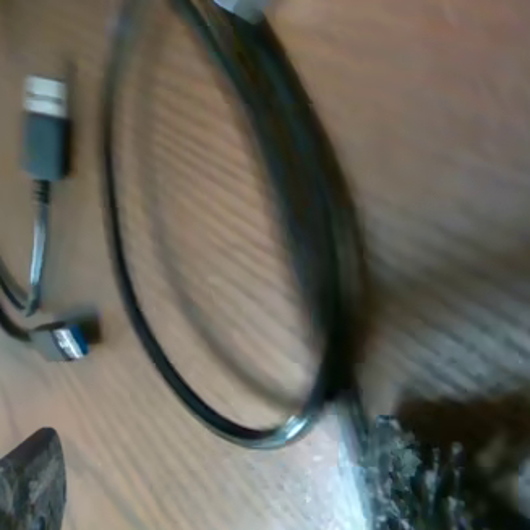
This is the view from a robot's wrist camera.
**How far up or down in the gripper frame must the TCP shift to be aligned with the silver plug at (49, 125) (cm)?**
up 4.8 cm

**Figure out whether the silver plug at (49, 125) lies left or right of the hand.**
left

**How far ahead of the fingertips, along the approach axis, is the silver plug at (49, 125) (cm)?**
10.8 cm

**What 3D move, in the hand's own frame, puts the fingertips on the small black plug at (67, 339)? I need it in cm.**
left 4.8 cm / down 2.2 cm / forward 8.9 cm

